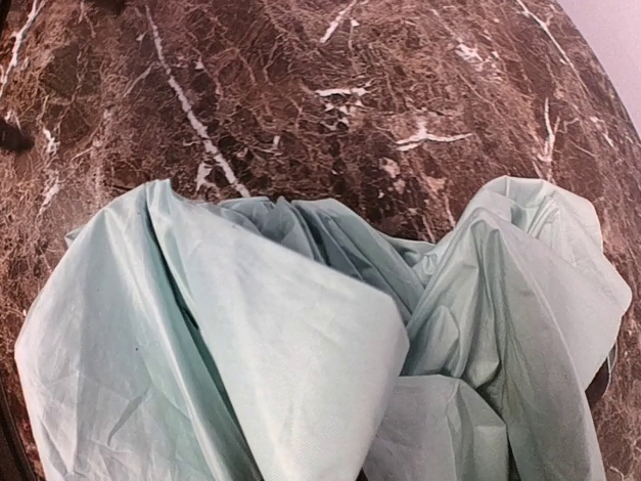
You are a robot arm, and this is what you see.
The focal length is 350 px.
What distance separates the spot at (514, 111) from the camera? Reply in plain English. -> From the viewpoint of this photo, the spot at (514, 111) is 0.272 meters away.
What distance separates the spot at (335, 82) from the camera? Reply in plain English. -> From the viewpoint of this photo, the spot at (335, 82) is 0.252 meters away.
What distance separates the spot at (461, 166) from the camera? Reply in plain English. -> From the viewpoint of this photo, the spot at (461, 166) is 0.251 meters away.
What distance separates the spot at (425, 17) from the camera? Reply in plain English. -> From the viewpoint of this photo, the spot at (425, 17) is 0.283 meters away.
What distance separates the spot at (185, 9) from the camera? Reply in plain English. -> From the viewpoint of this photo, the spot at (185, 9) is 0.252 meters away.
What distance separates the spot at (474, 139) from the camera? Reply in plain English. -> From the viewpoint of this photo, the spot at (474, 139) is 0.258 meters away.
